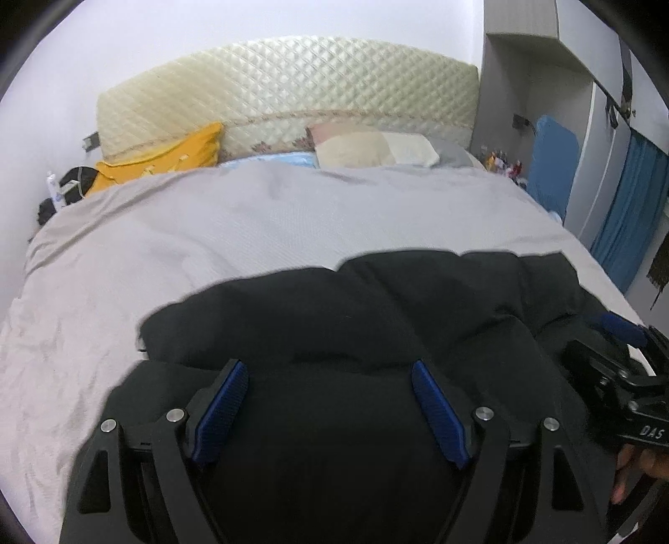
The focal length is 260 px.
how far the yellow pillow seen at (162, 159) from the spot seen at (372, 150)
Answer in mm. 733mm
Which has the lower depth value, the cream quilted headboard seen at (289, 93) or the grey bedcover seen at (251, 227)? The grey bedcover
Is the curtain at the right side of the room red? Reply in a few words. No, it's blue.
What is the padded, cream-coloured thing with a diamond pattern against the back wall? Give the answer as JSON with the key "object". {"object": "headboard"}
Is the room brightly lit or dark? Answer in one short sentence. The room is brightly lit.
